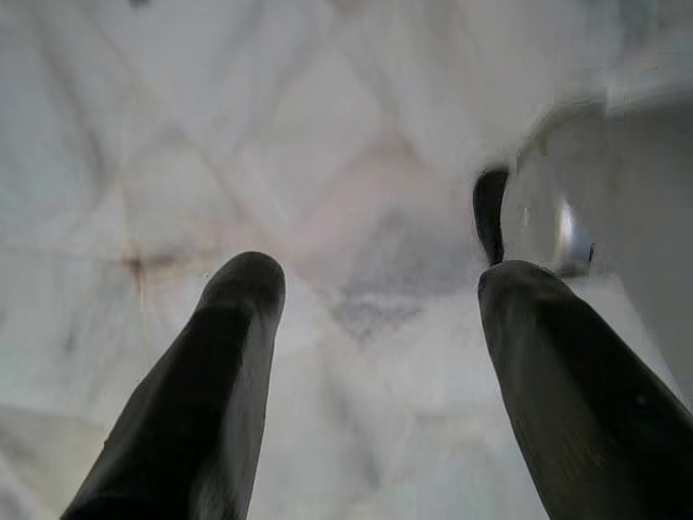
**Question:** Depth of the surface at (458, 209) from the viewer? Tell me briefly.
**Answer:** 0.60 m or so.

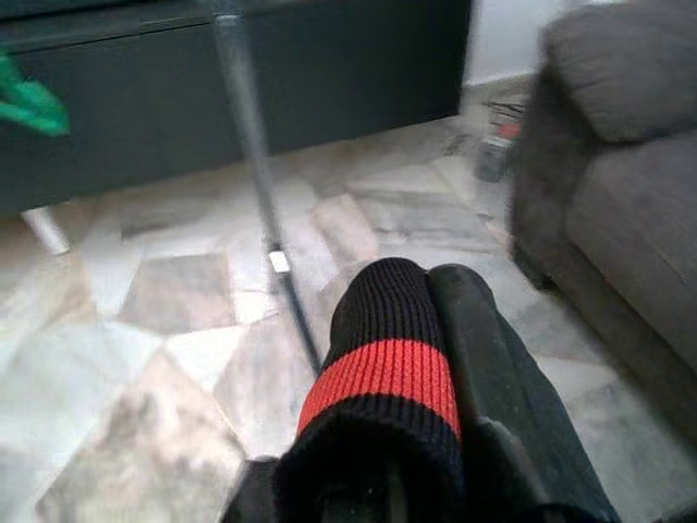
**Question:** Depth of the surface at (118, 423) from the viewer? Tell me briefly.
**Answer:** 0.82 m or so.

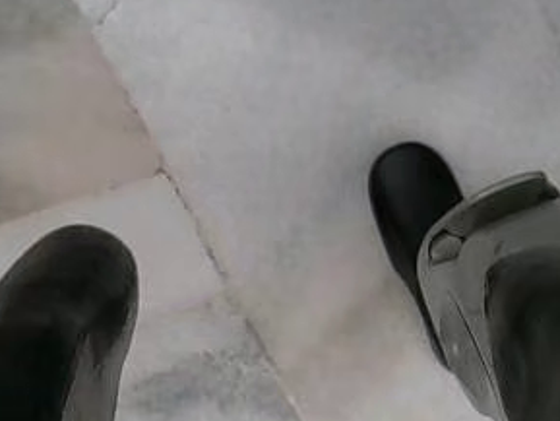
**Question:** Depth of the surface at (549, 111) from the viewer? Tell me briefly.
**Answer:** 0.60 m or so.

